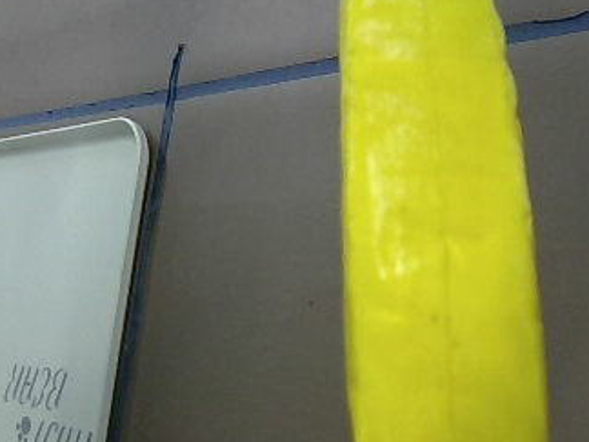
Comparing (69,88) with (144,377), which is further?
(69,88)

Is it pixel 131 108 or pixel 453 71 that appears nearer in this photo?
pixel 453 71

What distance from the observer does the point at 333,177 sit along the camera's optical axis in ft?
1.572

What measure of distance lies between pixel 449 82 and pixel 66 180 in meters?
0.588

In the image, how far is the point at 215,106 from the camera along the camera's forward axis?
0.567m

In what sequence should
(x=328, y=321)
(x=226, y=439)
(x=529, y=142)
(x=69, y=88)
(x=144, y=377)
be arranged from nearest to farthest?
(x=529, y=142) < (x=328, y=321) < (x=226, y=439) < (x=144, y=377) < (x=69, y=88)

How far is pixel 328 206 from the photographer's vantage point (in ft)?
1.566

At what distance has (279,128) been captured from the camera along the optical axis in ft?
1.704

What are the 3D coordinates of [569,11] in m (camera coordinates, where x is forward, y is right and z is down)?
(0.388, 0.131, -0.100)

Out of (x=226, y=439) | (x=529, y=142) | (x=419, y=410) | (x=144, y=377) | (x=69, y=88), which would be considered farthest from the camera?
(x=69, y=88)

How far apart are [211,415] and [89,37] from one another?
0.347 meters

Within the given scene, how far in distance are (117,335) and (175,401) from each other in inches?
3.00

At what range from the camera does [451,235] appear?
120mm

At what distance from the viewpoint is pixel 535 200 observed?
0.384 metres

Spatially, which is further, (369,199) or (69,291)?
(69,291)

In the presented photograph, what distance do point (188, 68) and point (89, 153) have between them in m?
0.119

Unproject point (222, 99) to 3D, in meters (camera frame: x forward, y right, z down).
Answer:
(0.564, -0.048, -0.081)

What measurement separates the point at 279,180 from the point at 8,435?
12.35 inches

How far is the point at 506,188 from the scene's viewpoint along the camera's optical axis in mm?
123

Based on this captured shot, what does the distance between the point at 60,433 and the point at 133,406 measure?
0.082m

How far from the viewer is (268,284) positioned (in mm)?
500

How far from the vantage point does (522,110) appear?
39.8cm

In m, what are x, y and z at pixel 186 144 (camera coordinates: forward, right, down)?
(0.582, -0.073, -0.052)
